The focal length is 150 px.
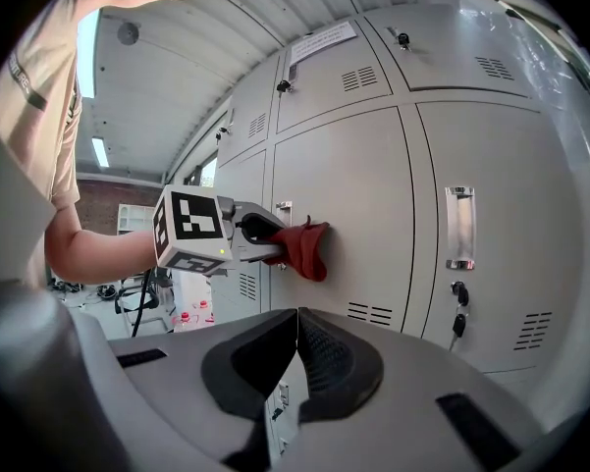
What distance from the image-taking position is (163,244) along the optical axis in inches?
4.46

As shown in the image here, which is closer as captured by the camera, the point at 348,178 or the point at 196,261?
the point at 196,261

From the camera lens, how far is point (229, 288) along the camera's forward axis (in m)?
0.418

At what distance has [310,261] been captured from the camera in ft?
0.661

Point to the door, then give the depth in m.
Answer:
(361, 208), 0.206 m

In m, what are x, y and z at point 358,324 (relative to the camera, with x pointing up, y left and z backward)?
(-0.054, -0.039, -0.078)

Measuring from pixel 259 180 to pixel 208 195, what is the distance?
0.207m

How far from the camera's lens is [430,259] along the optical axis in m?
0.150

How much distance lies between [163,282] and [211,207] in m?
2.744

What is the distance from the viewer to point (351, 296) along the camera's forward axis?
212mm

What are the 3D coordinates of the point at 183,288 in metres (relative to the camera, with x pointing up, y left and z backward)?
(-0.500, 1.074, -1.196)

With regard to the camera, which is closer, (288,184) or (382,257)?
(382,257)

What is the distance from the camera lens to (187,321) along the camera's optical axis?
3.175 feet

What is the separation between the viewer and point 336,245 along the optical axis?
0.753ft

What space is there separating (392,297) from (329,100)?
37.0 centimetres

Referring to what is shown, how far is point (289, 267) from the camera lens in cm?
28.6

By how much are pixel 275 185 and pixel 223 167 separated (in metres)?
0.284

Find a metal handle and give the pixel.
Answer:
(459,224)

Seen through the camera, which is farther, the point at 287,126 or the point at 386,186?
the point at 287,126
